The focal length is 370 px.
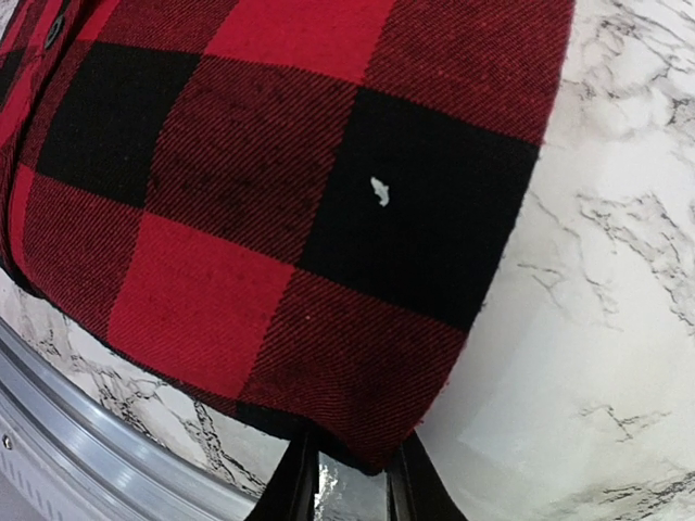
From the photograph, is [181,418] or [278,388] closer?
[278,388]

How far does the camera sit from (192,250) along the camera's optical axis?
0.08 meters

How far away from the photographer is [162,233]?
7.8 centimetres

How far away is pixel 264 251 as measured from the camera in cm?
7.6

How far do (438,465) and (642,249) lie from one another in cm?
8.4

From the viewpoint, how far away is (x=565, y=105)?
84mm

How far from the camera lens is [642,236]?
0.08 metres

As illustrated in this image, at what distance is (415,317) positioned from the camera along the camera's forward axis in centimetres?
7.5

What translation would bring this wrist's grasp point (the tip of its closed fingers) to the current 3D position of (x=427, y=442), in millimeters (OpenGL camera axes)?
(24, 0, 0)

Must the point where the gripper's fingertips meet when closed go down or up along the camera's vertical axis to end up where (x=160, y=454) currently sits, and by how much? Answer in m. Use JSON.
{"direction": "down", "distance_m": 0.022}

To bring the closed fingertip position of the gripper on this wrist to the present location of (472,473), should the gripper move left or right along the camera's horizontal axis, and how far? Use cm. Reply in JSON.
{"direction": "right", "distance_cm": 3.8}

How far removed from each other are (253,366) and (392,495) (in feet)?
0.17

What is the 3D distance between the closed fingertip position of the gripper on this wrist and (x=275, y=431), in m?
0.02

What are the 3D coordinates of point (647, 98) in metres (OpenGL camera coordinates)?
(0.092, 0.047, -0.077)

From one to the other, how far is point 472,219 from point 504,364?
0.04 m

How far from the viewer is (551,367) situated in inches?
3.39

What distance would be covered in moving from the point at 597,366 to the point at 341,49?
10.2 cm

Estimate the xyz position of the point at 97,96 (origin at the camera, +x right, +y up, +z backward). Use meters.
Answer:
(-0.062, 0.042, -0.077)

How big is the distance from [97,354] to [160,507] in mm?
69

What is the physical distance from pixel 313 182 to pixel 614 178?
3.18 inches

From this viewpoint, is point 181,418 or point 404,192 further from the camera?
point 181,418

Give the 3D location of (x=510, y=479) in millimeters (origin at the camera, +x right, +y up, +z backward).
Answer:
(50, -65, -88)

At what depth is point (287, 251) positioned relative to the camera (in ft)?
0.25

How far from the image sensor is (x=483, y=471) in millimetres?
90

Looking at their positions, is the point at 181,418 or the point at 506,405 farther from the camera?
the point at 181,418
